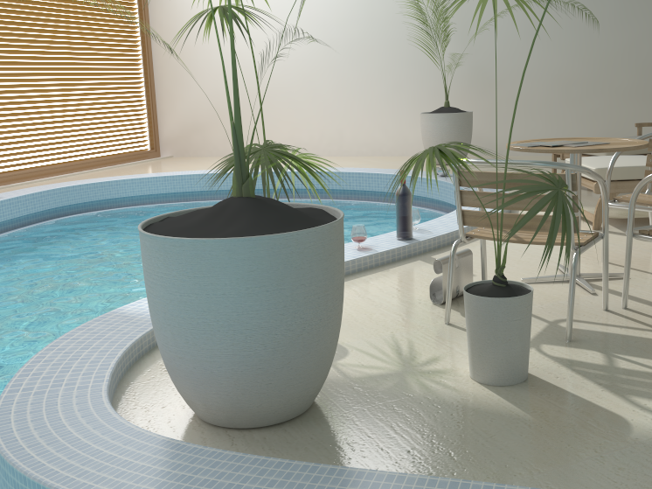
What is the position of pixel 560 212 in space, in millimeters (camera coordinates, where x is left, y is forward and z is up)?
(-710, 2312, 98)

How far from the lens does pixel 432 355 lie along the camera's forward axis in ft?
9.99

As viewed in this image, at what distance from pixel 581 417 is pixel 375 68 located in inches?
349

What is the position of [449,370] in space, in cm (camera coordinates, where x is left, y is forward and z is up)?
(-46, 288, -47)

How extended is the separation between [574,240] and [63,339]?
2175mm

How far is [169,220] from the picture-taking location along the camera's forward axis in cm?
262

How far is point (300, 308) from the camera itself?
91.8 inches

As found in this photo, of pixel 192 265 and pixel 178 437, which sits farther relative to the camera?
pixel 178 437

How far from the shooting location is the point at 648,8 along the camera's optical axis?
9306 mm

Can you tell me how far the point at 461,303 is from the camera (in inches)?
147

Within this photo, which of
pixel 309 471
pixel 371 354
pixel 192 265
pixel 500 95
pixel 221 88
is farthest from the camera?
pixel 221 88

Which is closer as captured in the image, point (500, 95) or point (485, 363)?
point (485, 363)

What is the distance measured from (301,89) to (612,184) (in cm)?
674

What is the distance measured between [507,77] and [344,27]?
2.40 meters

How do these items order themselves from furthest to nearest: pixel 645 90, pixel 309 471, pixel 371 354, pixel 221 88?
1. pixel 221 88
2. pixel 645 90
3. pixel 371 354
4. pixel 309 471

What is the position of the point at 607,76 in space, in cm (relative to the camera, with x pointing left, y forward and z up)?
(-359, 964, 213)

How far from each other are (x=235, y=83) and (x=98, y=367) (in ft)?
3.90

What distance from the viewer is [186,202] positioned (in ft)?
30.0

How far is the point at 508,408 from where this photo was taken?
2532 mm

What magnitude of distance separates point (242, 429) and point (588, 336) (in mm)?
1519

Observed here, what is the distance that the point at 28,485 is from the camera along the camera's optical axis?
2.12 meters

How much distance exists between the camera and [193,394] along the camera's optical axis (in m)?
2.44

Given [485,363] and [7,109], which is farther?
[7,109]
